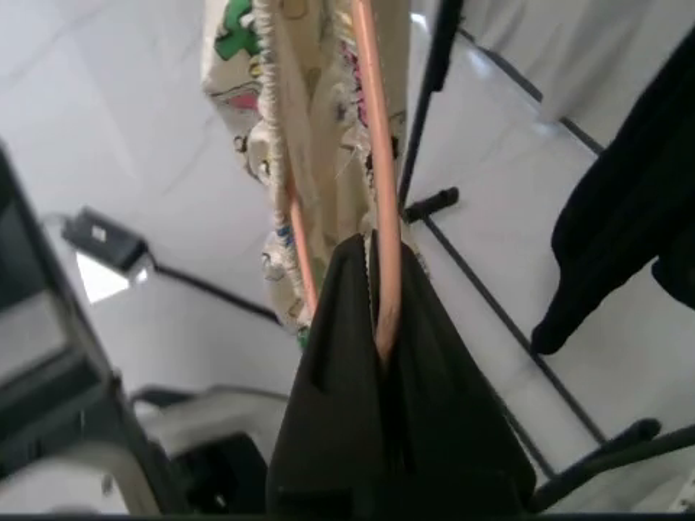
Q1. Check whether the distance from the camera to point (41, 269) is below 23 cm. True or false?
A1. False.

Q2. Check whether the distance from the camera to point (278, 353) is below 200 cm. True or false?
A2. True.

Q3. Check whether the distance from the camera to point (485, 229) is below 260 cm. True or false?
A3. True.

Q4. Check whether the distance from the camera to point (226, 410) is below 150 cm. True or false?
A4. True.

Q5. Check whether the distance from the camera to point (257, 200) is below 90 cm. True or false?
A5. False.

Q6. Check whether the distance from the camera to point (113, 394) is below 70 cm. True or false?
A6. True.

